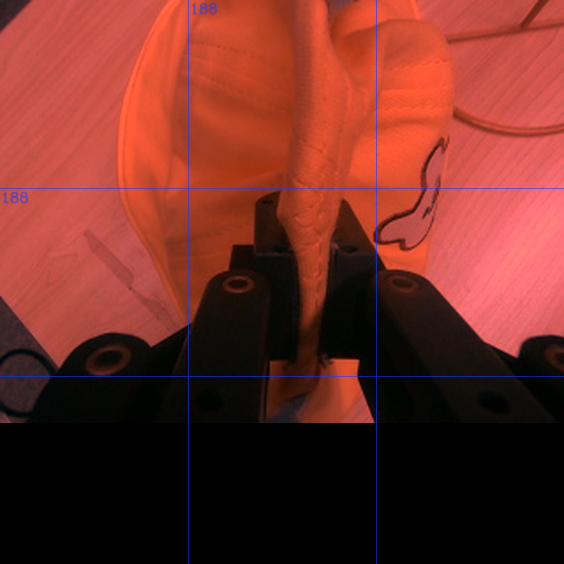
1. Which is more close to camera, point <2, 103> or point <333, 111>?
point <333, 111>
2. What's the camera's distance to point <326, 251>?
roughly 8.4 cm
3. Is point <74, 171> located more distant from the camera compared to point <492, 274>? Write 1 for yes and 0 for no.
1
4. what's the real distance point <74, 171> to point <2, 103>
roughly 9.6 cm
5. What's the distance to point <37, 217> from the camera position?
roughly 29.1 cm
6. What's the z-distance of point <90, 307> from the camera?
roughly 27.5 cm
